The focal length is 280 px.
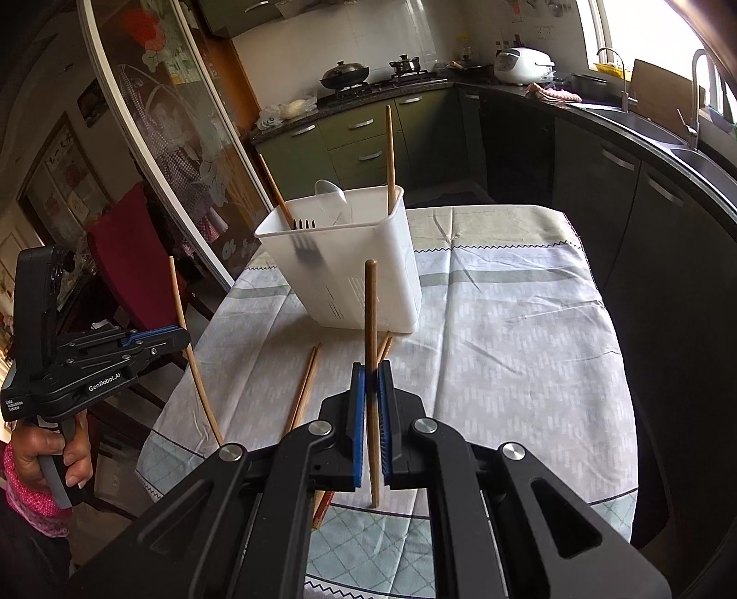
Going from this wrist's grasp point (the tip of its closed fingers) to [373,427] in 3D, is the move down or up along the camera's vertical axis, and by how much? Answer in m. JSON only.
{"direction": "down", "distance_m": 0.020}

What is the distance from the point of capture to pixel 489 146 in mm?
1250

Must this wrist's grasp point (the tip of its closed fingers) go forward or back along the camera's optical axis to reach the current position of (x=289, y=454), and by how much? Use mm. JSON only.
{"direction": "back", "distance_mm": 65}

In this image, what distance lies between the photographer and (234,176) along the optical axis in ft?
3.919

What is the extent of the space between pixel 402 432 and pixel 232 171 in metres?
1.460

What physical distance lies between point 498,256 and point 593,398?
0.756 feet

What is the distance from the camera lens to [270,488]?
0.051 meters

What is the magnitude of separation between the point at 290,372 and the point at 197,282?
7.112ft

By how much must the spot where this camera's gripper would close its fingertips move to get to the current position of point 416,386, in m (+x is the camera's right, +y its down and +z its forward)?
(0.051, 0.048, 0.152)

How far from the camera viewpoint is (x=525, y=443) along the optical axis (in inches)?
8.20

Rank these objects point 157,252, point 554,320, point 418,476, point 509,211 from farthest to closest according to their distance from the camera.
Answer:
point 157,252 → point 509,211 → point 554,320 → point 418,476

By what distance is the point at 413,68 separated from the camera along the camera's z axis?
135.3cm

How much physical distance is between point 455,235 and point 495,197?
1.335m

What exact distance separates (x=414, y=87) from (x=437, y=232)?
1.422 metres

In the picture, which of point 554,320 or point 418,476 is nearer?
point 418,476

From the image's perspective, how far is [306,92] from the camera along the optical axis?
1624mm

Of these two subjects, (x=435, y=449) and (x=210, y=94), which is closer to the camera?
(x=435, y=449)

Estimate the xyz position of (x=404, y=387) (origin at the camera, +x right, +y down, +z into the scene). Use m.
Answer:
(0.040, 0.087, 0.285)

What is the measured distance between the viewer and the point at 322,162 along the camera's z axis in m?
1.579

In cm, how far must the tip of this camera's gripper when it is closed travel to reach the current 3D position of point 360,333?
21.8

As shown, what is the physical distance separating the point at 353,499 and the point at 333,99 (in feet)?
6.574

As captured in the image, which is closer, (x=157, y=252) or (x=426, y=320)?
(x=426, y=320)

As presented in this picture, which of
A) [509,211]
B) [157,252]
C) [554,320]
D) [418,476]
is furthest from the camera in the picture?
[157,252]

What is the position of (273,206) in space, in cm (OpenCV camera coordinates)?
(-57.1, -60.7, 162.7)

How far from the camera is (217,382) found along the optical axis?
358mm

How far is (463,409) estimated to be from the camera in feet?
0.819

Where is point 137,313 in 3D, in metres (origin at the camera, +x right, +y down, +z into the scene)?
(-0.839, 0.035, 0.797)
